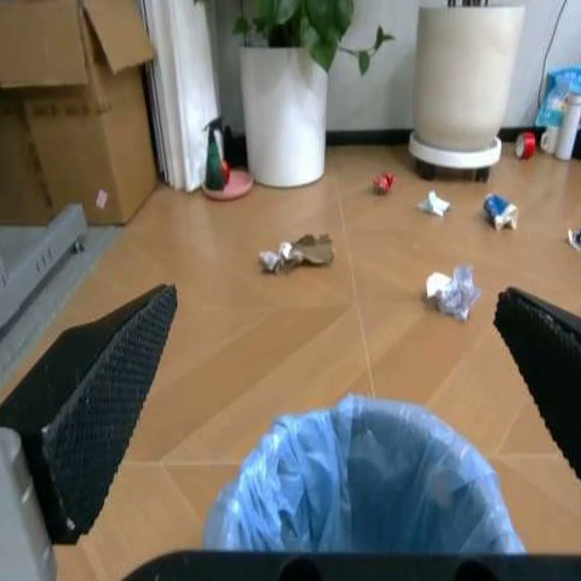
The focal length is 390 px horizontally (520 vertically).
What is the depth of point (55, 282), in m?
1.08
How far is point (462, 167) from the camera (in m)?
1.57
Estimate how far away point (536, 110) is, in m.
1.99
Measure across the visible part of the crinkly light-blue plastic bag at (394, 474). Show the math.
True size ≈ 23.3 cm
Edge pixels: (240, 473), (496, 475)
Size in pixels = sqrt((496 - 240)^2 + (475 - 473)^2) = 256 px
